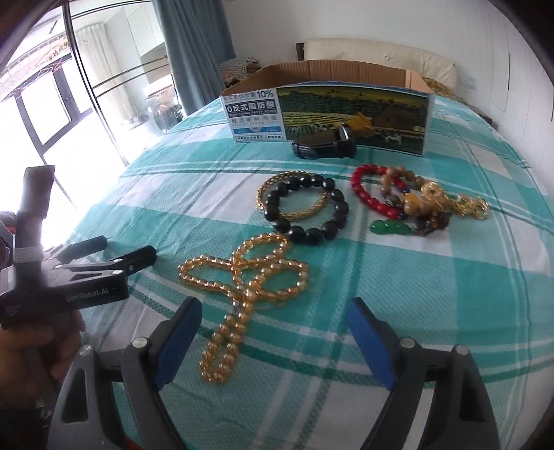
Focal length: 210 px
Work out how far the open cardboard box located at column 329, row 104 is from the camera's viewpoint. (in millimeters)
207
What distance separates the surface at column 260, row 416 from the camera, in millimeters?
88
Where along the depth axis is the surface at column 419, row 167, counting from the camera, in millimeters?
195
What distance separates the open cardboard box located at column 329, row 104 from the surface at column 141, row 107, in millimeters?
3129
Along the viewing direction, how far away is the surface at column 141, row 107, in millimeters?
2086
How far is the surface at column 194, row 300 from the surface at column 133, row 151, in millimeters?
3165
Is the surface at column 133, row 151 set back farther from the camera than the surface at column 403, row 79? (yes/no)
Yes
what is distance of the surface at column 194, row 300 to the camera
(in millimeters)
107
